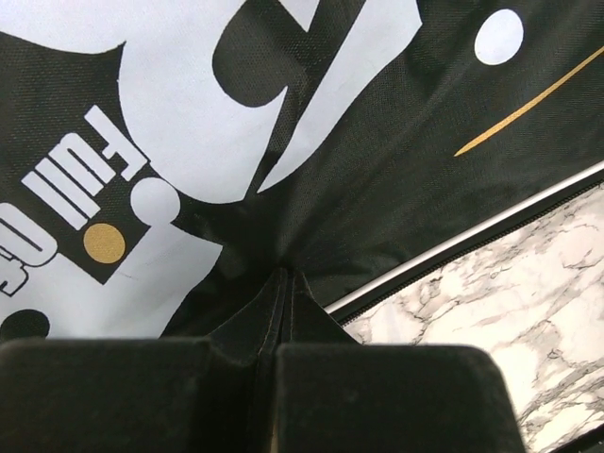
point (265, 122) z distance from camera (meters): 0.122
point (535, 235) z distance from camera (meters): 0.195
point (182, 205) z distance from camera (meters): 0.127
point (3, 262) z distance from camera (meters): 0.121
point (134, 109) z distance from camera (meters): 0.111
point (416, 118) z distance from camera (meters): 0.138
